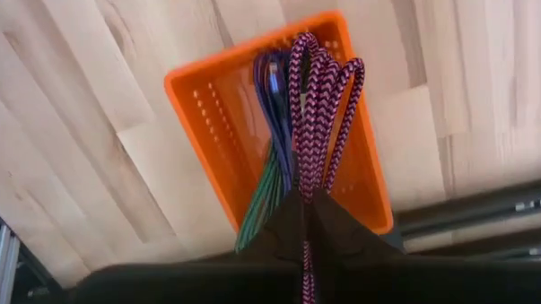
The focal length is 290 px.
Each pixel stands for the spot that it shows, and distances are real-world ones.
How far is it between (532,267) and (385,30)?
22.4cm

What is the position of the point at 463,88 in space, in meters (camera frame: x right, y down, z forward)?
(0.158, -0.052, 0.234)

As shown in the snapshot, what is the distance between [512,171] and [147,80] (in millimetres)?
340

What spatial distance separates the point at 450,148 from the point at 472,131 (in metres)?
0.02

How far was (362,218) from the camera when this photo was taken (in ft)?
0.76

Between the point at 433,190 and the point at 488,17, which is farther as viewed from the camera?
the point at 433,190

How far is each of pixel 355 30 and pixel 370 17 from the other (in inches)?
0.52

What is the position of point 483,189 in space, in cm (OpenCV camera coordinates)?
(20.2, 3.6, 26.9)

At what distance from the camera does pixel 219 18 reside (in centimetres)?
22.9

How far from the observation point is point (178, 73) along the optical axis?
0.18 meters

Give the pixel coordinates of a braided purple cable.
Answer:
(318, 96)

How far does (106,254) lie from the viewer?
0.35m

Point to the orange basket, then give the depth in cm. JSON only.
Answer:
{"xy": [205, 132], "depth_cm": 20.6}

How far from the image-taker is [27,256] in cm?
36.2

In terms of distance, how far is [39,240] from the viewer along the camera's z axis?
352 mm

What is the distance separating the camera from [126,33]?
0.24 metres

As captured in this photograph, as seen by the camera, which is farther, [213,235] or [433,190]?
[213,235]

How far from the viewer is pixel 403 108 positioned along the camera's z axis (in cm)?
24.5

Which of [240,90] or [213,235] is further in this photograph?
[213,235]
